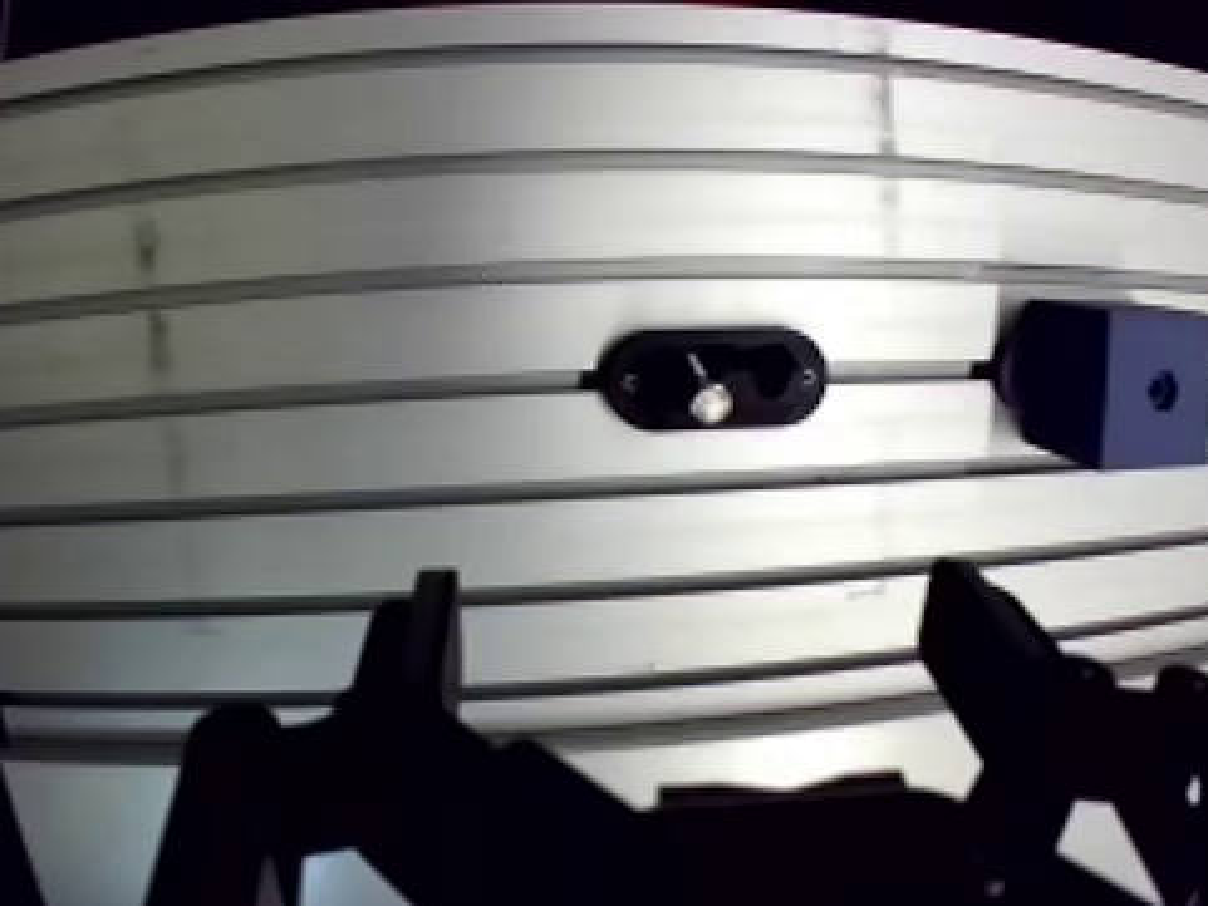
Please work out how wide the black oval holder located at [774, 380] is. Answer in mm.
44 millimetres.
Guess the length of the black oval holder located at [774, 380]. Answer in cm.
11.2 centimetres.
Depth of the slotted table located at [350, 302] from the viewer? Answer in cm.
41.8 centimetres.
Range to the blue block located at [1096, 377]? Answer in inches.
15.1 inches.
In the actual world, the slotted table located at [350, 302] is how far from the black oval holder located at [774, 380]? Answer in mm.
192 millimetres.
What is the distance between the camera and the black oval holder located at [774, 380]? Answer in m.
0.422 metres.
